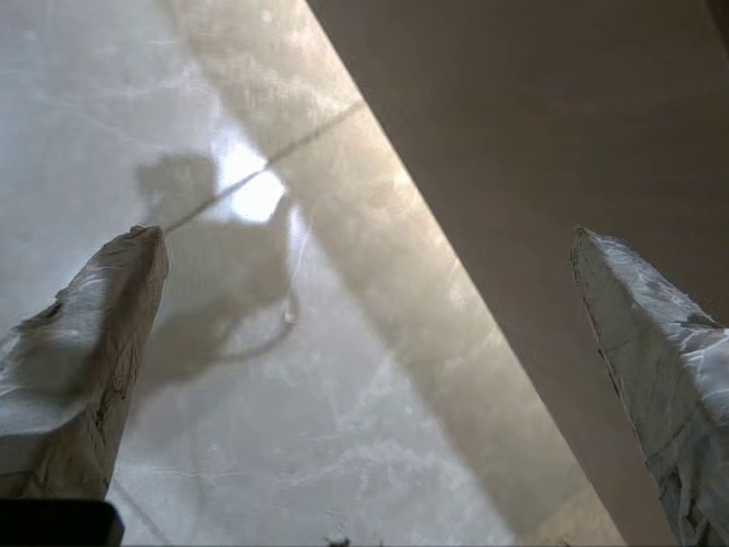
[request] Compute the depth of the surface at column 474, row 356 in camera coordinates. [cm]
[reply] 62.4 cm
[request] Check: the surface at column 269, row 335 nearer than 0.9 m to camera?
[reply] Yes
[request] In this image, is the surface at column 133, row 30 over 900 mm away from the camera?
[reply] No
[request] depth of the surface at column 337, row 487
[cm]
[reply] 60.8 cm
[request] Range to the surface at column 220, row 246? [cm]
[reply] 54.1 cm
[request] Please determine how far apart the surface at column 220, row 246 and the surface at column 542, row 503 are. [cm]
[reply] 49.8 cm
